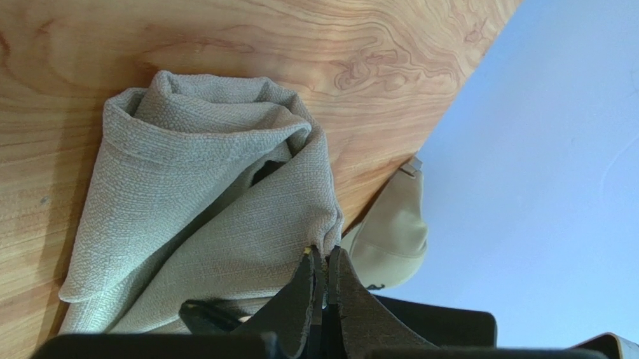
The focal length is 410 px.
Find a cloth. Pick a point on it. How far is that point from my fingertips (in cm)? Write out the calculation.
Where the fingertips would meet: at (326, 254), depth: about 14.9 cm
Cloth: at (210, 204), depth: about 15.4 cm
Forward = object depth - fingertip depth = 15.4 - 14.9 = 0.5 cm
Right of the fingertips: about -4.3 cm
Down from the fingertips: about -1.8 cm
Total distance = sqrt(forward^2 + right^2 + down^2) = sqrt(0.5^2 + (-4.3)^2 + (-1.8)^2) = 4.7 cm
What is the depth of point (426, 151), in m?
0.656
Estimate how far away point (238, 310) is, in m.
0.159
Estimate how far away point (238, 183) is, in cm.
16.1
